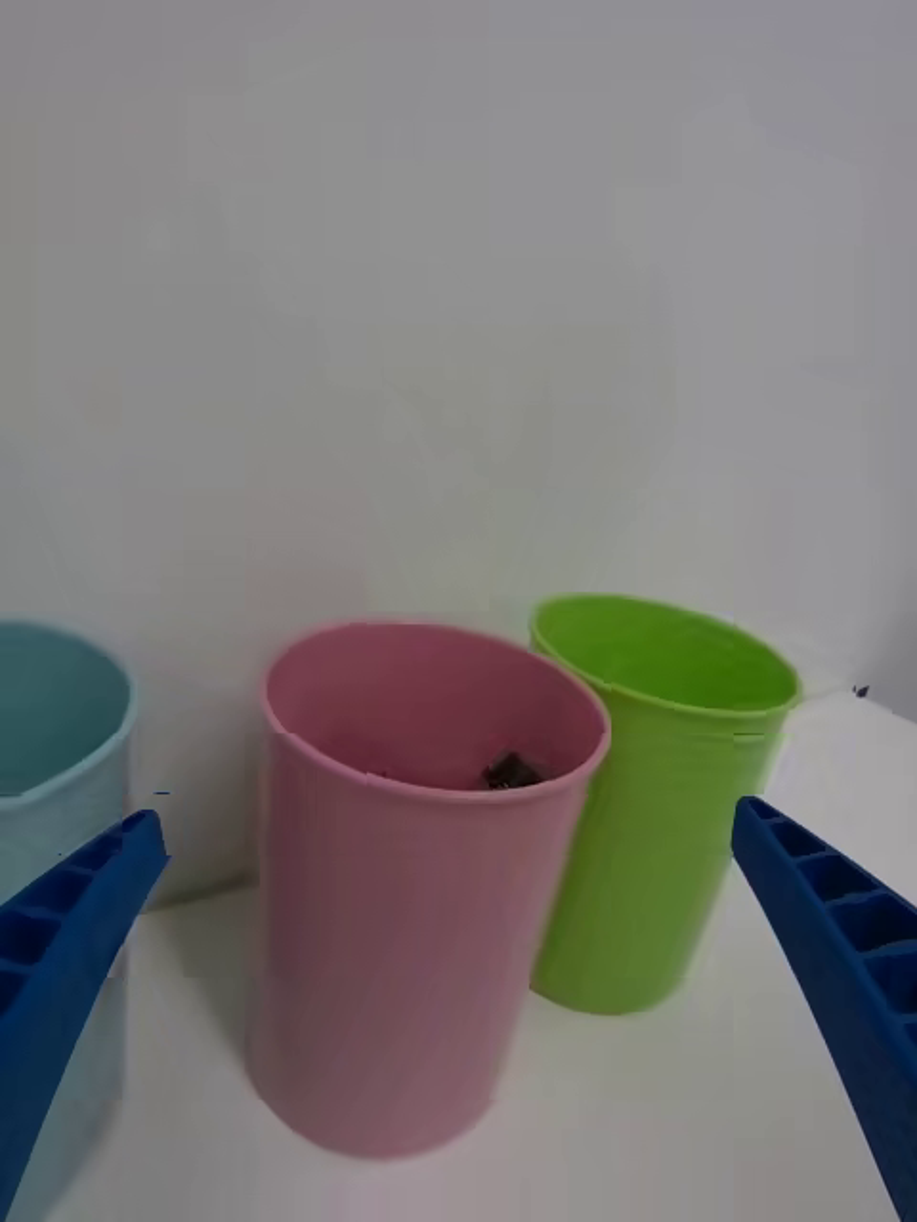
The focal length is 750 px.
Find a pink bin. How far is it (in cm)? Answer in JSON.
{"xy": [409, 883], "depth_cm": 29.6}
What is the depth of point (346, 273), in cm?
39.1
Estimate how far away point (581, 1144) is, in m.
0.388
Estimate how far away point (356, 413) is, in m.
0.426
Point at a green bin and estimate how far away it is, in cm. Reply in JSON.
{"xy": [660, 812], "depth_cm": 40.7}
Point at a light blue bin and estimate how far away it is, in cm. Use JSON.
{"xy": [46, 802], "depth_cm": 24.7}
